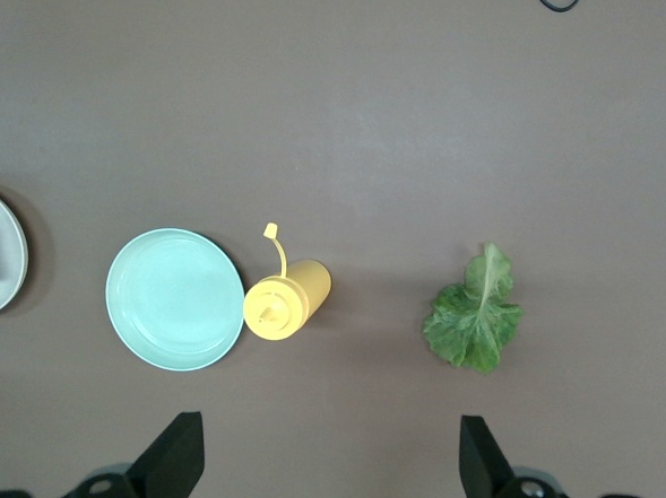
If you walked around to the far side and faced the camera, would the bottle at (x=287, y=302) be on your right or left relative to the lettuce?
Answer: Right
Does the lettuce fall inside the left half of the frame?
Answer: No
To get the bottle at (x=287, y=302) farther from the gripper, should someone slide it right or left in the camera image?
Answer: Left
